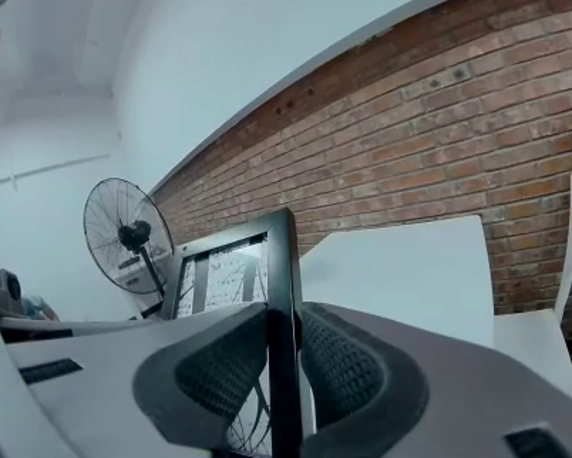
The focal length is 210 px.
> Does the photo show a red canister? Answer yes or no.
No
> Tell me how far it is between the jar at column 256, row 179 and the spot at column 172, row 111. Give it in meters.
No jar in this image
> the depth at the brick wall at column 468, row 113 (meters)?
About 0.5 metres
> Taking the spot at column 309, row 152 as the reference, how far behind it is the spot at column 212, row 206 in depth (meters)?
About 0.7 metres
